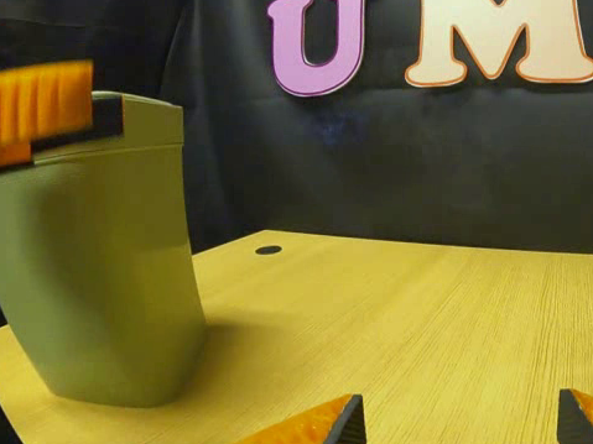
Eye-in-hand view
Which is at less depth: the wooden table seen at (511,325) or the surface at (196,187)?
the wooden table seen at (511,325)

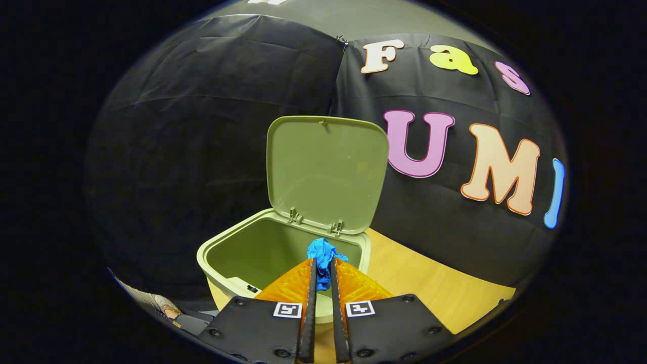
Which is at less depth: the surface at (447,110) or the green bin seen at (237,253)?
the green bin seen at (237,253)

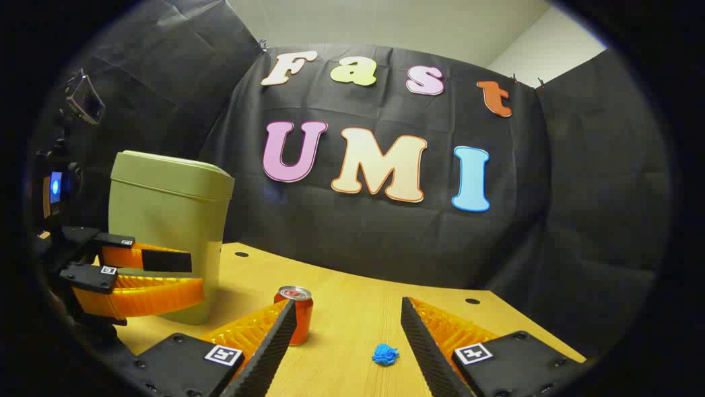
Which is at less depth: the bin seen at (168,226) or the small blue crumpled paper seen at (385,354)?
the bin

